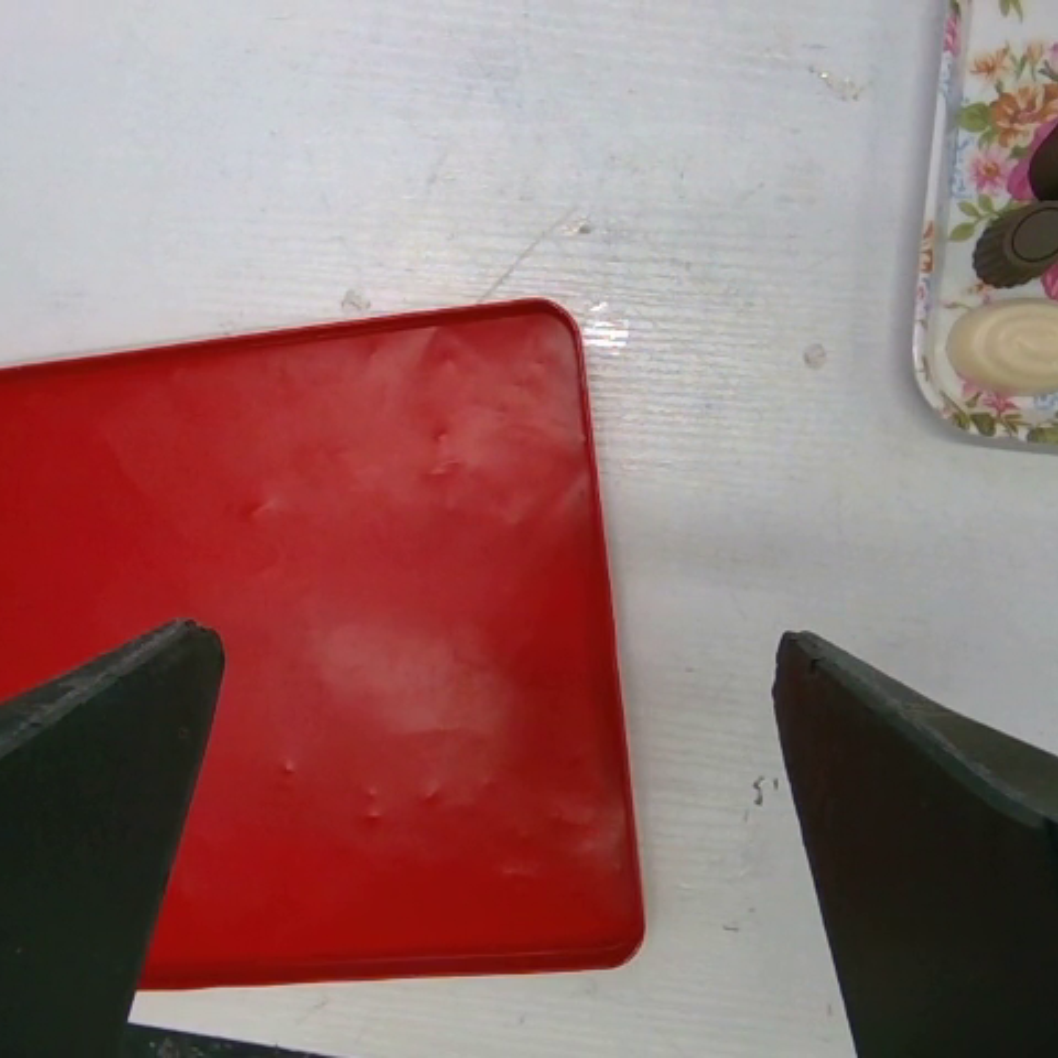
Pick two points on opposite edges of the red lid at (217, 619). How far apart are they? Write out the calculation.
True size ~ 20.6 cm
Opposite edges: (183, 344), (263, 980)
Apparent size = sqrt((263 - 183)**2 + (980 - 344)**2) = 641 px
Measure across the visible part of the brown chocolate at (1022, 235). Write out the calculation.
True size ~ 1.9 cm
Opposite edges: (1010, 211), (1042, 274)
Apparent size = sqrt((1042 - 1010)**2 + (274 - 211)**2) = 71 px
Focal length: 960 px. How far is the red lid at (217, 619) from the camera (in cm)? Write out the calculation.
Distance = focal length * true size / apparent size = 960 * 20.6 / 641 = 30.9 cm
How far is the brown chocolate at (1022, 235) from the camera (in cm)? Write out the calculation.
Distance = focal length * true size / apparent size = 960 * 1.9 / 71 = 25.7 cm
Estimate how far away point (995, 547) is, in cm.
27.6
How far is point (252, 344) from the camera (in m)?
0.293
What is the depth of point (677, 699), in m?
0.289
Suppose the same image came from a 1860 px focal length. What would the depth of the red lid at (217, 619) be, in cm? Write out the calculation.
Distance = focal length * true size / apparent size = 1860 * 20.6 / 641 = 59.8 cm
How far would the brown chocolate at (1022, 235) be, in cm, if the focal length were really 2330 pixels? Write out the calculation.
Distance = focal length * true size / apparent size = 2330 * 1.9 / 71 = 62.4 cm
